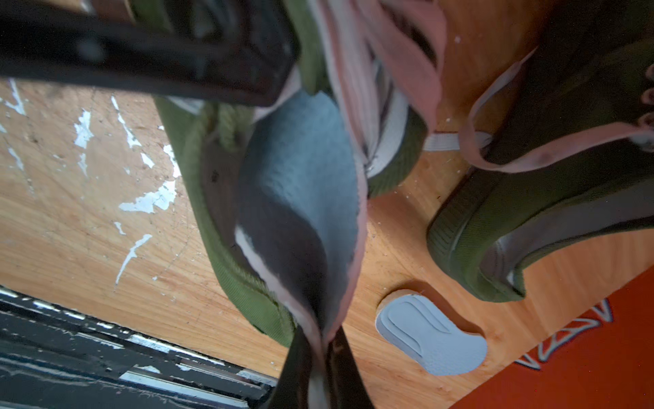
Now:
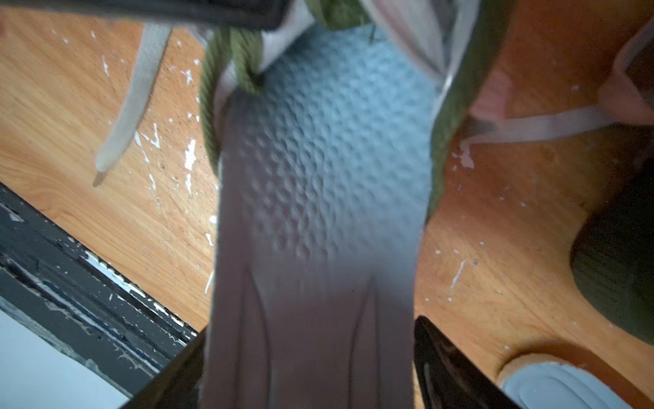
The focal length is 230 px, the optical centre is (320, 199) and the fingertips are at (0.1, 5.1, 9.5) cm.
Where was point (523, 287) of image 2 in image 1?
[399, 250]
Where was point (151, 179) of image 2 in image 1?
[14, 155]
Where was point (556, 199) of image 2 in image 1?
[425, 193]
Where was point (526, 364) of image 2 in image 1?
[394, 297]
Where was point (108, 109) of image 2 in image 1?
out of view
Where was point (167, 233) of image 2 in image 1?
[51, 223]
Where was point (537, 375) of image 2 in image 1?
[399, 302]
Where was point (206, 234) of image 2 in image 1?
[114, 223]
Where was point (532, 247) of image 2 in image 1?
[408, 225]
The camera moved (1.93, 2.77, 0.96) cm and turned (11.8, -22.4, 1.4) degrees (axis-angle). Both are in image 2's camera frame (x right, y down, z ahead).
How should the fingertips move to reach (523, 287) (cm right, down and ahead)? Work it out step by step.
In image 1: (399, 250)
Lens distortion: small
Corrected for the turn = (399, 250) rotated by (-11.8, 22.4, -1.4) degrees = (539, 322)
Shift in y = 322 − 287 = 35 px
Pixels from centre = 322 − 199 = 123 px
Depth = (focal length × move down − pixels from centre × move ahead) ÷ shift = (230 × 2.77 − 123 × 0.96) ÷ 35 = (637.1 − 118.08) ÷ 35 = 519.02 ÷ 35 = 14.8 cm
Right of the camera ≈ 13.1 cm
Down from the camera ≈ 5.3 cm
Offset = (right, down, depth) − fingertips = (13.1, 5.3, 14.8) − (0.1, 5.1, 9.5) = (13.0, 0.2, 5.3) cm
Between the fingers? no
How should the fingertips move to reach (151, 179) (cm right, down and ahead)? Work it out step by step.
In image 1: (14, 155)
Lens distortion: small
Corrected for the turn = (14, 155) rotated by (-11.8, 22.4, -1.4) degrees = (185, 214)
Shift in y = 214 − 179 = 35 px
Pixels from centre = 214 − 199 = 15 px
Depth = (focal length × move down − pixels from centre × move ahead) ÷ shift = (230 × 2.77 − 15 × 0.96) ÷ 35 = (637.1 − 14.4) ÷ 35 = 622.7 ÷ 35 = 17.8 cm
Right of the camera = (x − centre x) × depth ÷ focal length = (151 − 320) × 17.8 ÷ 230 = -13.1 cm
Down from the camera = (y − centre y) × depth ÷ focal length = (179 − 199) × 17.8 ÷ 230 = -1.5 cm
Offset = (right, down, depth) − fingertips = (-13.1, -1.5, 17.8) − (0.1, 5.1, 9.5) = (-13.2, -6.6, 8.3) cm
Between the fingers? no
